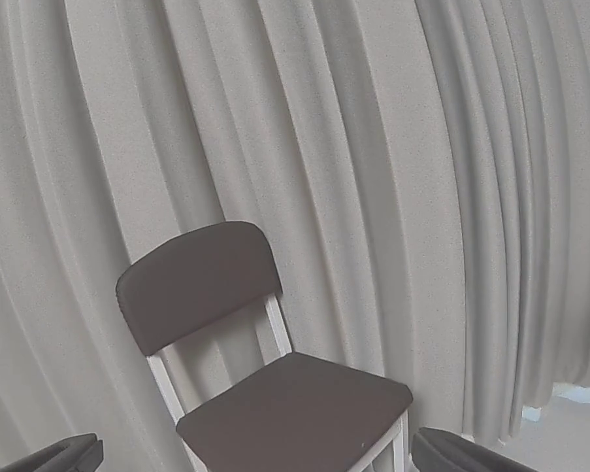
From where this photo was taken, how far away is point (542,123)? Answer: In this image, the depth of point (542,123) is roughly 717 millimetres.
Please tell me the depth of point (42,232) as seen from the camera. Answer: The estimated depth of point (42,232) from the camera is 658 millimetres.
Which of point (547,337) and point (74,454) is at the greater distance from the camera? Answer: In this photo, of point (547,337) and point (74,454), the more distant one is point (547,337).
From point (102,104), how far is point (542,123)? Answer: A straight line from point (102,104) to point (542,123) would be 1026 millimetres long.
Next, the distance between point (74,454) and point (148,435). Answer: The 3D distance between point (74,454) and point (148,435) comes to 878 millimetres.
